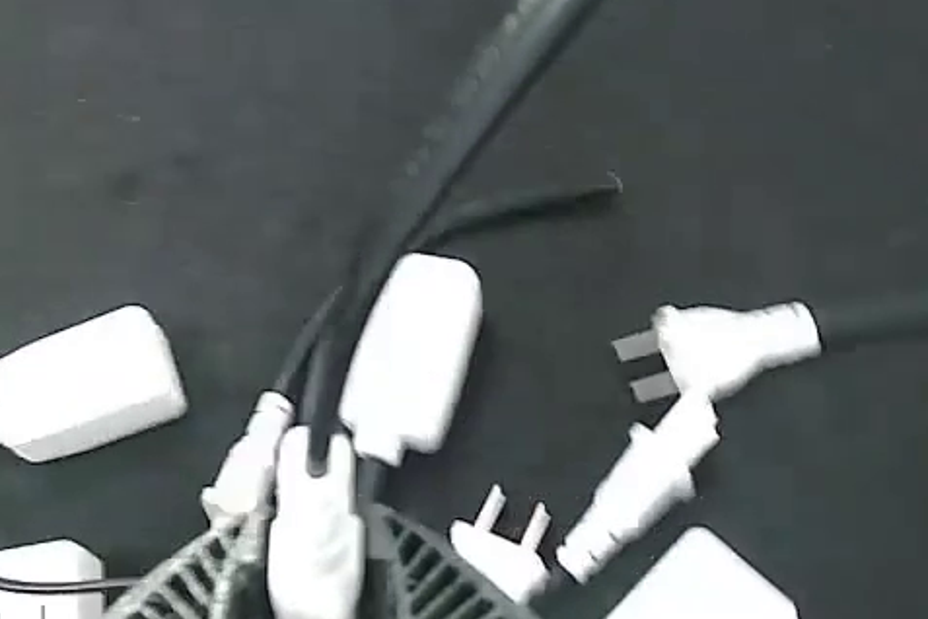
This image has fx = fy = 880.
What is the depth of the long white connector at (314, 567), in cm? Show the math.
Real size ≈ 1.3 cm
Edges: (268, 564), (365, 571)
Size in the image = √((365 - 268)² + (571 - 564)²) = 97 px
Distance from the camera = focal length × real size / size in the image = 880 × 1.3 / 97 = 11.8 cm
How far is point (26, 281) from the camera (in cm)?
28.5
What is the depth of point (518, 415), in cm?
24.2
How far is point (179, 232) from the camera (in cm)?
28.2
